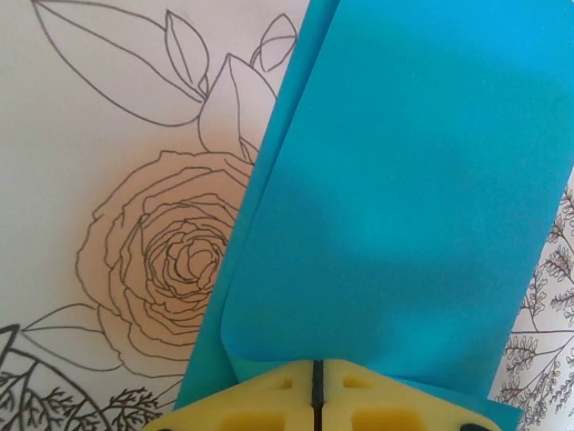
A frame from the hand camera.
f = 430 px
Operator: Which is nearer in depth, the point at (549, 10) or the point at (150, 137)?
Robot: point at (150, 137)
Operator: which of the point at (511, 259) and the point at (70, 270) does the camera see from farther away
Robot: point at (511, 259)
Operator: Along the viewing direction, how far away is the point at (74, 49), in m? A rough figure will do.
Robot: 0.06
Operator: Compute the norm of the vector from the point at (444, 83) to the point at (150, 137). Use m. A rough figure will do.
Robot: 0.06
Operator: What distance separates the point at (197, 79) from the camera, in m? A rough figure will do.
Robot: 0.07
Operator: What distance separates the point at (444, 83) from the camera, in m? A rough figure will do.
Robot: 0.09
Operator: How far is it from the point at (74, 49) over to the point at (70, 270), in m? A rough figure will do.
Robot: 0.03
